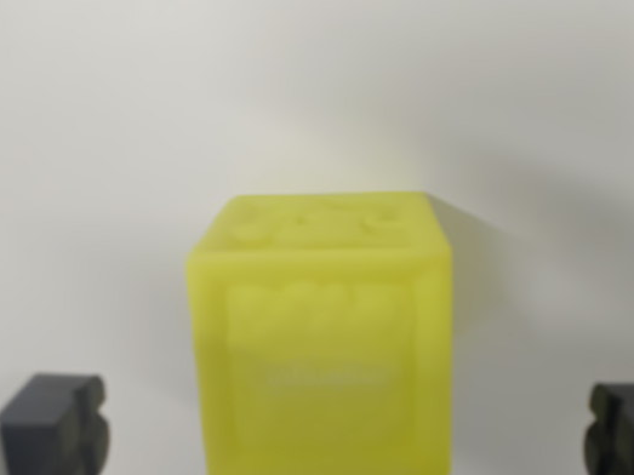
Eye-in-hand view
Q: How far is pixel (87,262) from where the picture was taken? Answer in a sentence.
A: Pixel (87,262) sits 7.1 inches from the camera.
Q: Does pixel (475,269) sit beyond the 4 inches mark from the camera?
A: Yep
Q: What's the distance to pixel (353,330) from the camera position? Answer in a sentence.
A: Judging by eye, pixel (353,330) is 5.1 inches from the camera.
Q: Let me check the distance from pixel (475,269) to pixel (352,74). Answer in a sentence.
A: The distance separating pixel (475,269) and pixel (352,74) is roughly 2.6 inches.
Q: How far does the camera sit from pixel (353,24)? Answer in a sentence.
A: From the lens, pixel (353,24) is about 6.3 inches away.
